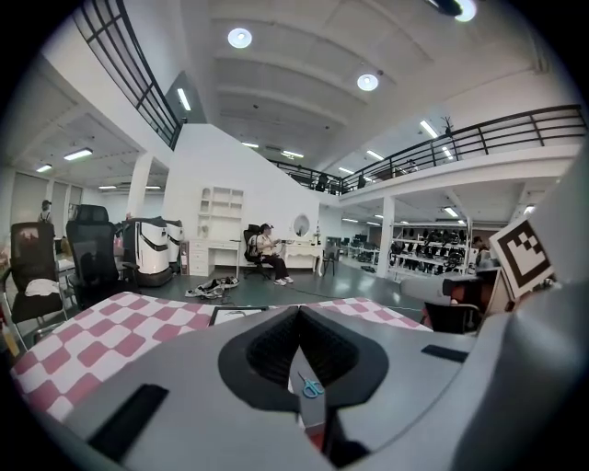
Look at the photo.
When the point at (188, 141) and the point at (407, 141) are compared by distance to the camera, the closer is the point at (188, 141).
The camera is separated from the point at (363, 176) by 4.8 m.
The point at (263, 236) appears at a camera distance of 2.7 m.
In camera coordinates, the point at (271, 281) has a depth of 2.7 m.
